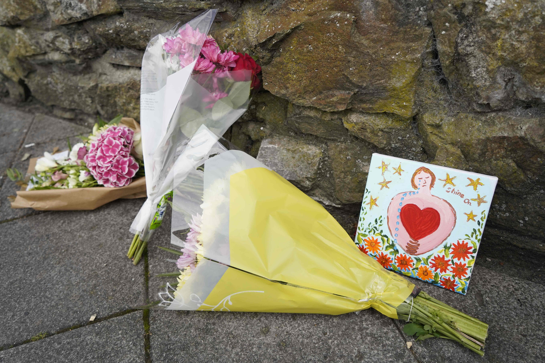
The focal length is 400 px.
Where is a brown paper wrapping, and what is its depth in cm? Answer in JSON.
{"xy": [79, 193], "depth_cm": 81.5}
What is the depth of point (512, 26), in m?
0.526
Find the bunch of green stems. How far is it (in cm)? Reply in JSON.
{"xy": [442, 321], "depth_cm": 57.0}
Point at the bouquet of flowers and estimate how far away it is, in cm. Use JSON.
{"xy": [283, 256], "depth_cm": 56.9}
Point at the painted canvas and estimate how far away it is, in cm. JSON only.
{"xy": [424, 220], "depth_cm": 62.8}
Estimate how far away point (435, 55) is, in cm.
60.2
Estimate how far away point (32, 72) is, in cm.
113.8
